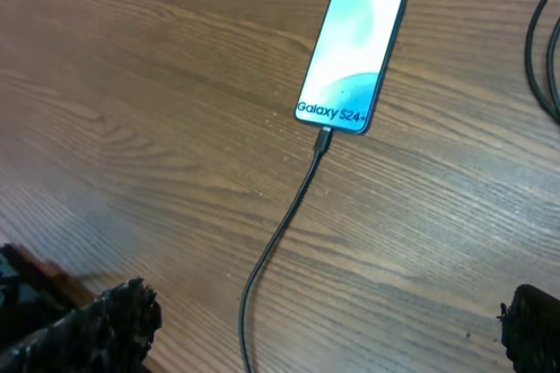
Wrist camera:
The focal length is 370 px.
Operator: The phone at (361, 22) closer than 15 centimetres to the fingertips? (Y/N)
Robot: N
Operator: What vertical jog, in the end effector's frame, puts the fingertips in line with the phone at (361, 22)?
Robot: 5.3 centimetres up
